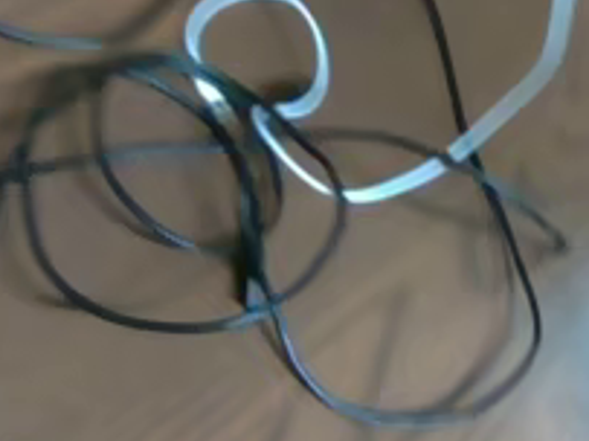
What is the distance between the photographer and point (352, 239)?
52.3 cm

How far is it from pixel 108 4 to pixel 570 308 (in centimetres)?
33.3

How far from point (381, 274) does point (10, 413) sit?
0.699ft

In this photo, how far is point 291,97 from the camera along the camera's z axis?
0.547m

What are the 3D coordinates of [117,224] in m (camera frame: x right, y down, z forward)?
(-0.081, 0.001, 0.452)

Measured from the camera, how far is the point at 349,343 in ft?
1.606

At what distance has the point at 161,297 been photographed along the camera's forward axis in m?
0.447

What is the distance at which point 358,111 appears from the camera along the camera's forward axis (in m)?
0.572

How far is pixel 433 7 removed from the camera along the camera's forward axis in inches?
25.96

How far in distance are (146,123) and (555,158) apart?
0.308 m

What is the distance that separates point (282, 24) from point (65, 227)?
0.205 meters

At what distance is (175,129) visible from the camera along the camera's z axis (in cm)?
49.6

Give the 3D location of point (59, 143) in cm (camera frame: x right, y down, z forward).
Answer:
(-10.9, -3.7, 45.6)

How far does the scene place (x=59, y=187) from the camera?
0.446m

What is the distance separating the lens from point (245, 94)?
1.733 feet

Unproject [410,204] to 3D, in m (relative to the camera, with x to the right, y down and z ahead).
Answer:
(0.070, -0.010, 0.557)

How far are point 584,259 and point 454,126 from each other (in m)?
0.126

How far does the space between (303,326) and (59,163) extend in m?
0.142
